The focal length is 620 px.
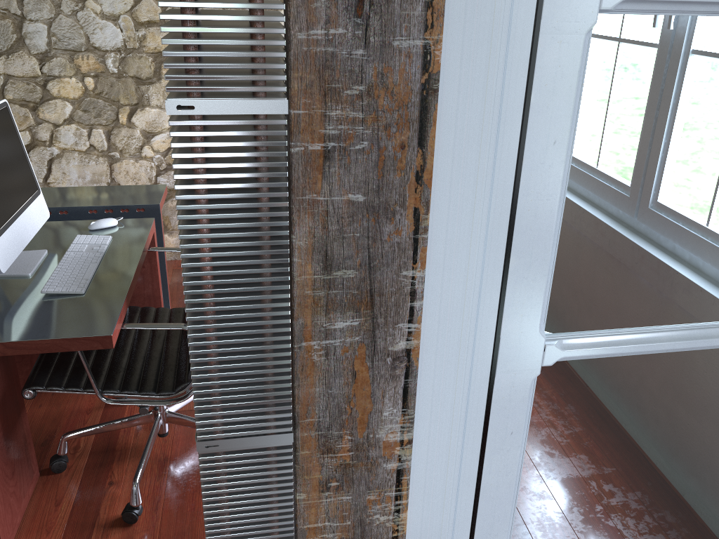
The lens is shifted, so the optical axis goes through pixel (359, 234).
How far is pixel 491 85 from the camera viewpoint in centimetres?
65

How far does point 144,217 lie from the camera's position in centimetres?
256

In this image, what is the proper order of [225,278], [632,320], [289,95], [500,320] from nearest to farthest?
1. [289,95]
2. [225,278]
3. [500,320]
4. [632,320]

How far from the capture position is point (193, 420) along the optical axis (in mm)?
2184

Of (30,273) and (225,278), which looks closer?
(225,278)

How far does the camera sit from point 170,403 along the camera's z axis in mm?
1880

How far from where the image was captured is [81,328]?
1638 millimetres

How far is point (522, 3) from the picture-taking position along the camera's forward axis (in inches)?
24.4

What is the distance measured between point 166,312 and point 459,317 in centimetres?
180

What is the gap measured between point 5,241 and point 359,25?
1.61m

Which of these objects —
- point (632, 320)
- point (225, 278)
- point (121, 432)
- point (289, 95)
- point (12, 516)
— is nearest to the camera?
point (289, 95)

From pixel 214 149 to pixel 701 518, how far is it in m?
0.95

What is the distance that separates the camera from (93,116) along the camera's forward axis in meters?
3.39

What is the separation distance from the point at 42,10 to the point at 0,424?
2231 millimetres

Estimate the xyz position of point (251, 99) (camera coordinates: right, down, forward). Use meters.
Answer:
(-0.10, -0.13, 0.59)

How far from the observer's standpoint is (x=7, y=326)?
1636mm

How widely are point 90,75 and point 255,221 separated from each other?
310 centimetres

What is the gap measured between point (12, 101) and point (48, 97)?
186 mm

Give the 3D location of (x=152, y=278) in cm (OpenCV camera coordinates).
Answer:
(-82, 17, 245)

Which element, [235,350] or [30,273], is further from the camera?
[30,273]

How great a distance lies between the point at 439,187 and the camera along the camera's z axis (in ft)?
2.23

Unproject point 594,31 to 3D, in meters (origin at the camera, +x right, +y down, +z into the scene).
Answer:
(0.25, -0.21, 0.66)

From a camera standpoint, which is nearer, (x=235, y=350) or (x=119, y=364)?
(x=235, y=350)
